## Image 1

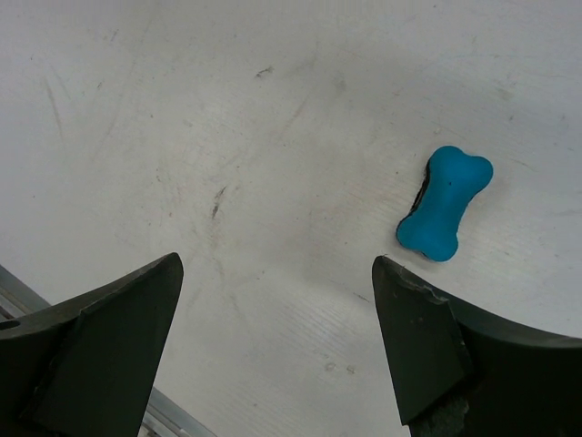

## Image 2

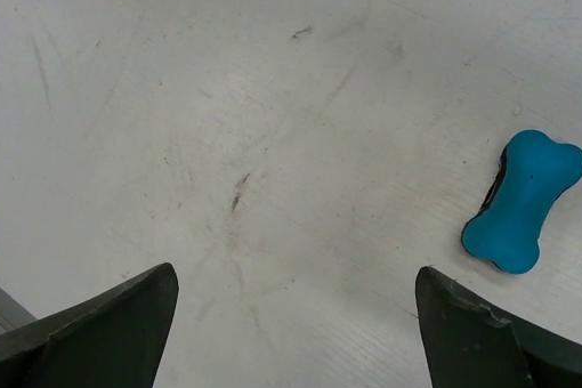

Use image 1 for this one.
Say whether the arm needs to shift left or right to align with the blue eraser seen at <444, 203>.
That's right.
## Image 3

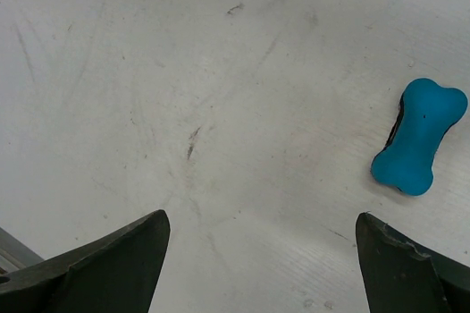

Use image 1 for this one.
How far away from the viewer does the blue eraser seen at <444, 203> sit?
Approximately 227 mm.
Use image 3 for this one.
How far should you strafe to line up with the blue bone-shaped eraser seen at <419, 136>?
Just about 96 mm right.
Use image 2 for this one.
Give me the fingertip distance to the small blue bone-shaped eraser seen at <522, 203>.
The small blue bone-shaped eraser seen at <522, 203> is 140 mm away.
